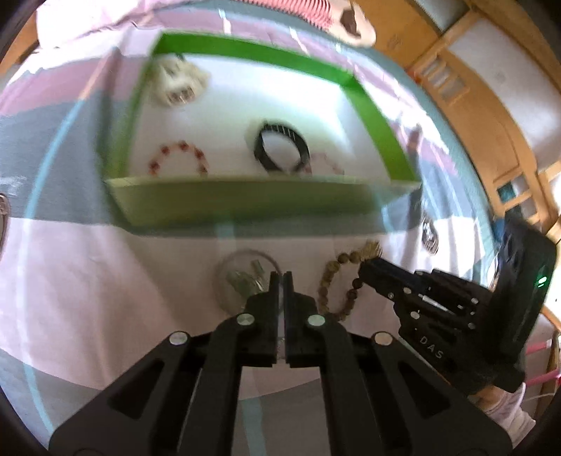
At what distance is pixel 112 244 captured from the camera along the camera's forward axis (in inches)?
4.98

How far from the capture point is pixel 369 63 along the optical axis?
0.56 metres

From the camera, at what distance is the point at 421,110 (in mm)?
632

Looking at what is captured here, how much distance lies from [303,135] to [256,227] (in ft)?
0.48

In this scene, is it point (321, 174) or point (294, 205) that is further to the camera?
point (321, 174)

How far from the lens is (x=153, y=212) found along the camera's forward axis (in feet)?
0.40

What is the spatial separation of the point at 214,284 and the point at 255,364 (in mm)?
98

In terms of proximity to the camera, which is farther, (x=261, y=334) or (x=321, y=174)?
(x=321, y=174)

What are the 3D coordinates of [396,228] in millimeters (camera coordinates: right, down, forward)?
(163, 8, 273)

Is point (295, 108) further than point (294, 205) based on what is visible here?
Yes

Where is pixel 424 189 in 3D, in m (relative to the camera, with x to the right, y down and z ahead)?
(0.294, -0.068, 0.365)

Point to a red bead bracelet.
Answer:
(178, 157)

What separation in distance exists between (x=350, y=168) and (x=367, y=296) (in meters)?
0.16

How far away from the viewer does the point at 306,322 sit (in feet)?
0.25

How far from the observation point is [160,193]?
104 millimetres

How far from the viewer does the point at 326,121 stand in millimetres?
292

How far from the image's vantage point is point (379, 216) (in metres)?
0.26

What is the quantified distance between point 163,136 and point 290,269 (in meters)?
0.17
